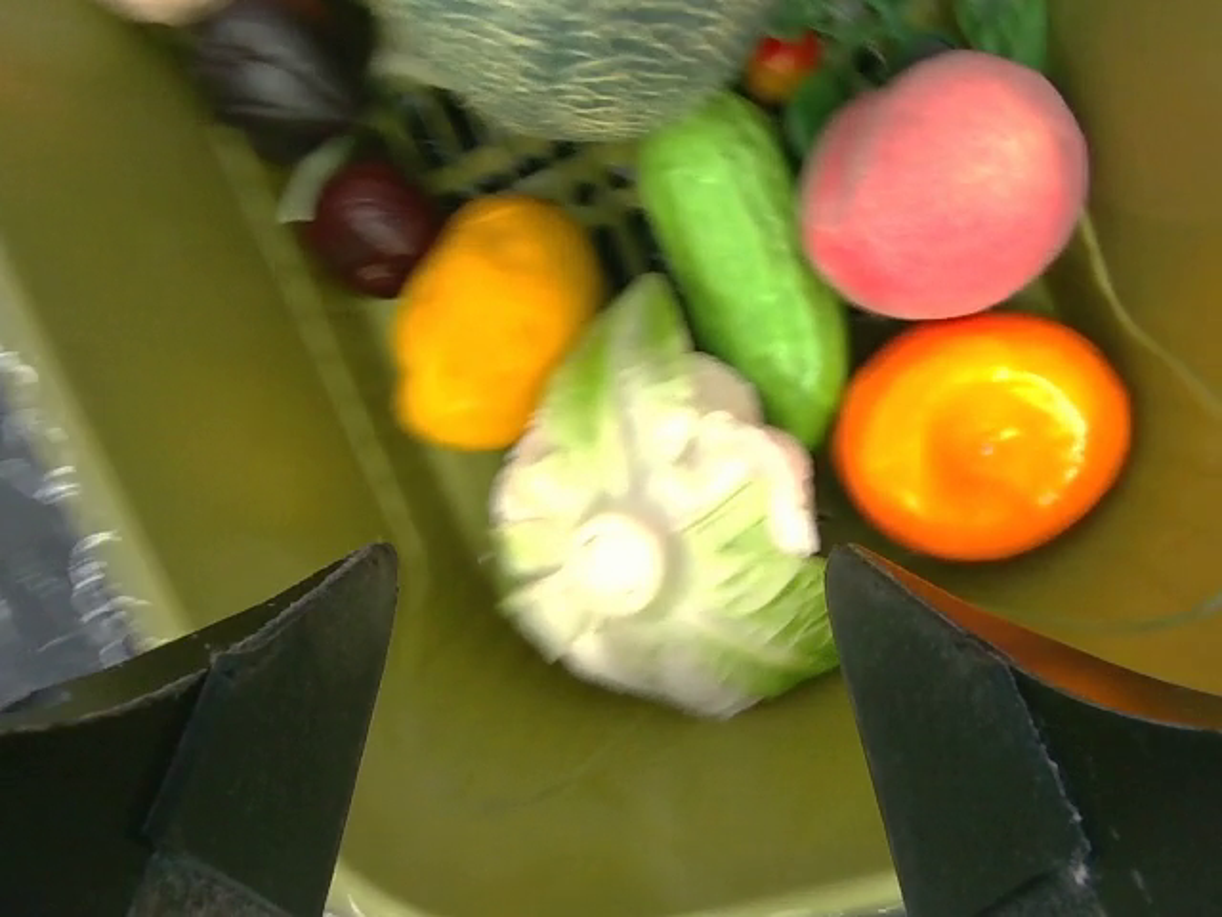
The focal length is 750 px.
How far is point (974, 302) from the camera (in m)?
0.208
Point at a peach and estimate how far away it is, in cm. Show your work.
Pixel: (944, 182)
Endpoints: (885, 86), (1003, 298)
Size in pixels = √((1003 - 885)² + (298 - 86)²) = 243 px
Actual size ≈ 6.6 cm
Distance = focal length · actual size / size in pixels = 750 · 6.6 / 243 = 20.4 cm
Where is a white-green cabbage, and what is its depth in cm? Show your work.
Pixel: (655, 535)
Endpoints: (544, 395), (784, 690)
Size in pixels = √((784 - 544)² + (690 - 395)²) = 380 px
Actual size ≈ 11.9 cm
Distance = focal length · actual size / size in pixels = 750 · 11.9 / 380 = 23.5 cm
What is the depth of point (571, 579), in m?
0.235
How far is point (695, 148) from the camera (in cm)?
23.4
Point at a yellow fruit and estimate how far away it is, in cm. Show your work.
Pixel: (506, 287)
Endpoints: (419, 434), (554, 207)
Size in pixels = √((554 - 419)² + (434 - 207)²) = 264 px
Actual size ≈ 9.0 cm
Distance = focal length · actual size / size in pixels = 750 · 9.0 / 264 = 25.6 cm
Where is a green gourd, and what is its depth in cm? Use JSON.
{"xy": [715, 180], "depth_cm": 23.4}
